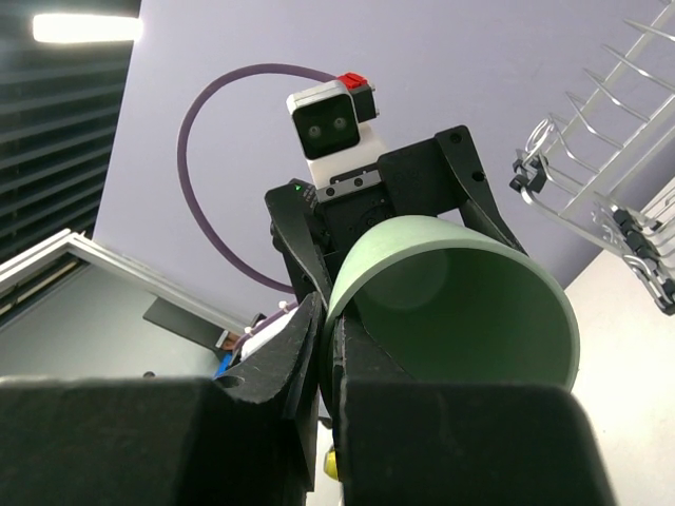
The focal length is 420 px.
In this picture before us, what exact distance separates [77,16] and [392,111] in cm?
221.8

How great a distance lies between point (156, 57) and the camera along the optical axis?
27.67 inches

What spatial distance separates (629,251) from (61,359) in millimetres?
2967

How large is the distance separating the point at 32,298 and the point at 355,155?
3.329 meters

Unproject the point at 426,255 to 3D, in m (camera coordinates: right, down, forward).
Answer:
(0.041, 0.002, 0.211)

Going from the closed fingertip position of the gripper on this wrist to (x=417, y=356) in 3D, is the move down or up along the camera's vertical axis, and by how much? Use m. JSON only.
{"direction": "down", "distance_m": 0.029}

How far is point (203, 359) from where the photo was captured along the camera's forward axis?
2.767 m

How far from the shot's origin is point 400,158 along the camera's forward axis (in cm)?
27.5

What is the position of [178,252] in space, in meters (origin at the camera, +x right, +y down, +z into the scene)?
(-0.360, 0.004, 0.889)

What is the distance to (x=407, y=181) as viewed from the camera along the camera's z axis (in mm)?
273

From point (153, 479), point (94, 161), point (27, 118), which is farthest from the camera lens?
point (94, 161)

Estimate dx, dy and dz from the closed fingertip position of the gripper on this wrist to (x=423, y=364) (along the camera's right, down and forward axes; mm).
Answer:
(39, 32, 33)

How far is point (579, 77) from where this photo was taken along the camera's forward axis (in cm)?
60.2

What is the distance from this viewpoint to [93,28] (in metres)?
2.167

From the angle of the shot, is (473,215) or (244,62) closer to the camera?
(473,215)

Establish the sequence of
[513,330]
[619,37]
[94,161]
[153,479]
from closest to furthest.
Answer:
[153,479], [513,330], [619,37], [94,161]

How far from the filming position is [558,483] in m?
0.029

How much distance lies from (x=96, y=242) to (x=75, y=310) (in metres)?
2.258

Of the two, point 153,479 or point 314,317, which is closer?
point 153,479

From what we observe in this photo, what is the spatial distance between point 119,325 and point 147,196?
2.301 m

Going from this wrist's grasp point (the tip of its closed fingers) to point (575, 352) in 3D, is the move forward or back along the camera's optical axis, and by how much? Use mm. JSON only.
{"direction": "back", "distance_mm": 19}

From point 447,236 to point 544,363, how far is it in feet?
0.212

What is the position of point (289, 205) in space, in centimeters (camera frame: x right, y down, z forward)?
(-3.5, -2.9, 25.9)

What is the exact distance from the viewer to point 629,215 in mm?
533

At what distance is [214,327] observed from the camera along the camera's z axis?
0.968 metres

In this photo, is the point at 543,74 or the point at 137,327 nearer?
the point at 543,74

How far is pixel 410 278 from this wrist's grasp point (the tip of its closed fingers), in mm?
76
